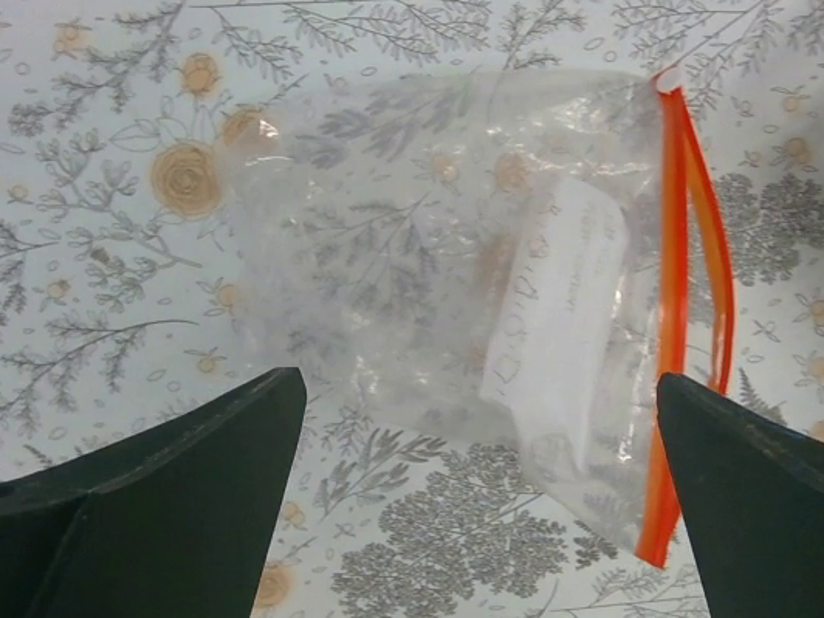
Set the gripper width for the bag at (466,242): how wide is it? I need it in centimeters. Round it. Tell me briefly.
In reality, the bag at (466,242) is 30 centimetres wide.
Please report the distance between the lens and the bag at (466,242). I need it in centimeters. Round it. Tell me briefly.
From the lens, the bag at (466,242) is about 34 centimetres away.
